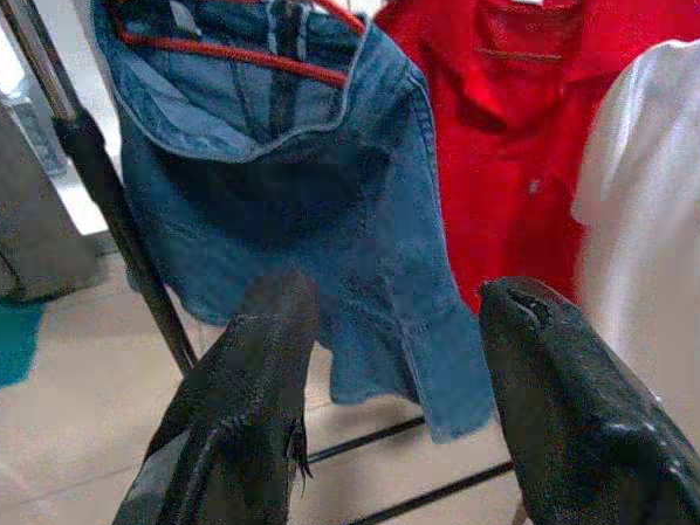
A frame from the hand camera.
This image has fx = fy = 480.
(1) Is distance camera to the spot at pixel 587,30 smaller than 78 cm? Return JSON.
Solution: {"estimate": true}
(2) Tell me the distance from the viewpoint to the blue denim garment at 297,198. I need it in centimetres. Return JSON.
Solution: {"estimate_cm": 39.8}
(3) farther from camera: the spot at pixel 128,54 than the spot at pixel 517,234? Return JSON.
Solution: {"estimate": false}
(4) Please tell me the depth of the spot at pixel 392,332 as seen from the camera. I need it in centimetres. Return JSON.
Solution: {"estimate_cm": 42.2}
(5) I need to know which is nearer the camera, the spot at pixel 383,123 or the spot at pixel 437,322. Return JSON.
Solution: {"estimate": "spot at pixel 383,123"}
